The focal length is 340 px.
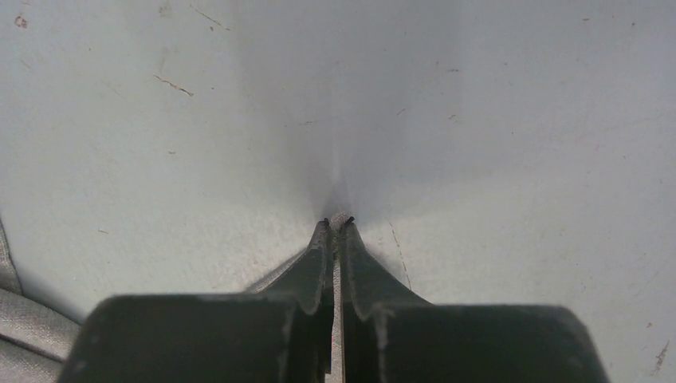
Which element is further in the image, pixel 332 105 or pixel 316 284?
pixel 332 105

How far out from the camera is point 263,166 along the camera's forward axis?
143 millimetres

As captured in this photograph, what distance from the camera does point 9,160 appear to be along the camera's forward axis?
0.15 m

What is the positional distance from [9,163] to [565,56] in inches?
8.98

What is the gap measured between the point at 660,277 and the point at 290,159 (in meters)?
0.17

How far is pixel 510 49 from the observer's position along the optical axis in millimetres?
122

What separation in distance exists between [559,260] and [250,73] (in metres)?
0.15

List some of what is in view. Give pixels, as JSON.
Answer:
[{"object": "napkin", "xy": [337, 225]}]

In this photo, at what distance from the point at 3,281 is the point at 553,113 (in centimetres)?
26.3

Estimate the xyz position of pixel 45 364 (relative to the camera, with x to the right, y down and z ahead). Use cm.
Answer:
(-15.2, 8.9, 17.5)

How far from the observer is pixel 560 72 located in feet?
0.41

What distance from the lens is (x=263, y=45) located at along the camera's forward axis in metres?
0.12

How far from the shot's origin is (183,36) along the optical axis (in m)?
0.12

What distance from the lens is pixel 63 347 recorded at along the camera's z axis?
17.4cm

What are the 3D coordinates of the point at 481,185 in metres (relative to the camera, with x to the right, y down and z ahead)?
(0.058, -0.003, 0.142)

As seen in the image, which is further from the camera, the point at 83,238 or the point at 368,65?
the point at 83,238

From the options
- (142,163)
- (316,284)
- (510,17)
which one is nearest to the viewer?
(316,284)

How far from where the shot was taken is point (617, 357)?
0.17 metres
